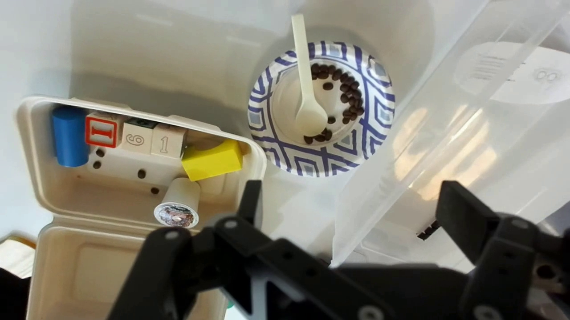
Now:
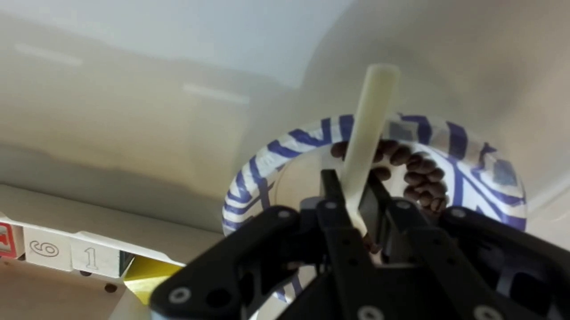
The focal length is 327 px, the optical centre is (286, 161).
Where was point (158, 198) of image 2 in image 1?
[201, 111]
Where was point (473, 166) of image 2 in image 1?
[366, 66]
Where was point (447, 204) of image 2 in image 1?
[362, 103]
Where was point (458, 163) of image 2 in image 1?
[361, 68]
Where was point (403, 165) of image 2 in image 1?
[339, 80]
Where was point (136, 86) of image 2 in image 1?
[200, 38]
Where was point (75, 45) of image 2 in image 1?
[170, 14]
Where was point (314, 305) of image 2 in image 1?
on the gripper
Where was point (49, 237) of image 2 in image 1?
[139, 130]
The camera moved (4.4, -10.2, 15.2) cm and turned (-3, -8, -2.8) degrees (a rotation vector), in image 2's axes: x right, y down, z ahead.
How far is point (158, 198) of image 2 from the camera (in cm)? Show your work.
In image 1: (201, 111)
Lens distortion: small
Without the rotation = (201, 111) rotated by (3, 8, 2.8) degrees = (251, 92)
Shift in y = 92 − 198 = -106 px
Pixels from centre = 92 − 161 = -69 px
Depth = (focal length × move down − pixels from centre × move ahead) / shift = (327 × (-10.2) − (-69) × 15.2) / (-106) = (-3335.4 − (-1048.8)) / (-106) = -2286.6 / (-106) = 21.6 cm
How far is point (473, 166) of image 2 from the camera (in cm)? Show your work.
In image 1: (366, 66)
Lens distortion: small
Without the rotation = (366, 66) rotated by (3, 8, 2.8) degrees = (424, 48)
Shift in y = 48 − 166 = -118 px
Pixels from centre = 48 − 161 = -113 px
Depth = (focal length × move down − pixels from centre × move ahead) / shift = (327 × (-10.2) − (-113) × 15.2) / (-118) = (-3335.4 − (-1717.6)) / (-118) = -1617.8 / (-118) = 13.7 cm
